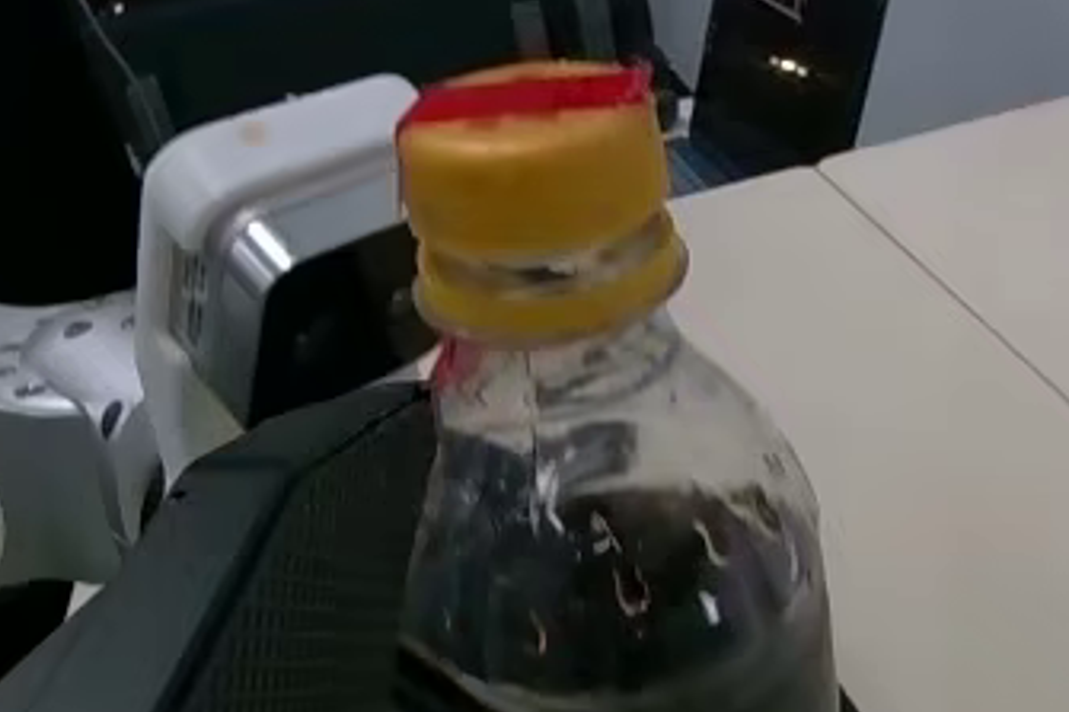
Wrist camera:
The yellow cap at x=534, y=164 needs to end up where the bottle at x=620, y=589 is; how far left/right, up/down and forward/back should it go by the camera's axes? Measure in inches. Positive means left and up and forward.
[-0.3, -1.8, 0.7]
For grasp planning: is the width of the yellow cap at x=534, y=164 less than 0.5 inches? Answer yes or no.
no
